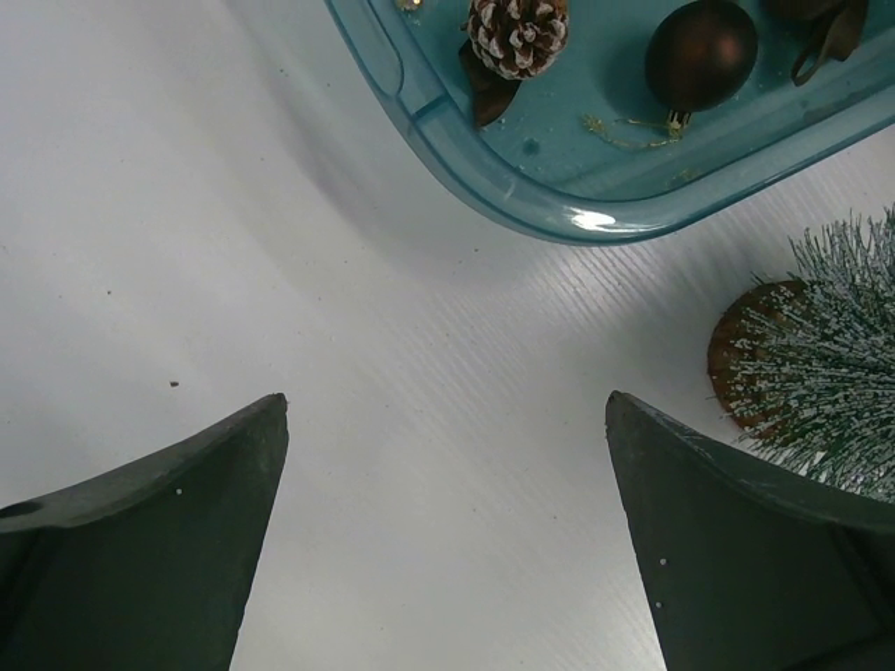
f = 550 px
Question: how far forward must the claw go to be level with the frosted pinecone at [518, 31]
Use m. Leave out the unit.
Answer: 0.165

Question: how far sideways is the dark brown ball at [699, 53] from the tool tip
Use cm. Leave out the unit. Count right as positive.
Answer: +11.1

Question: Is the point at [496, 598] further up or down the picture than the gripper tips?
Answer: down

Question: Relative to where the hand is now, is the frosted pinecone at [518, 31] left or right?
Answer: right

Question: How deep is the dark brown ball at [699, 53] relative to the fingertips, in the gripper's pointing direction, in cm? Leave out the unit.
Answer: 16.5

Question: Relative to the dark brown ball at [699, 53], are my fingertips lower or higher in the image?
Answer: lower

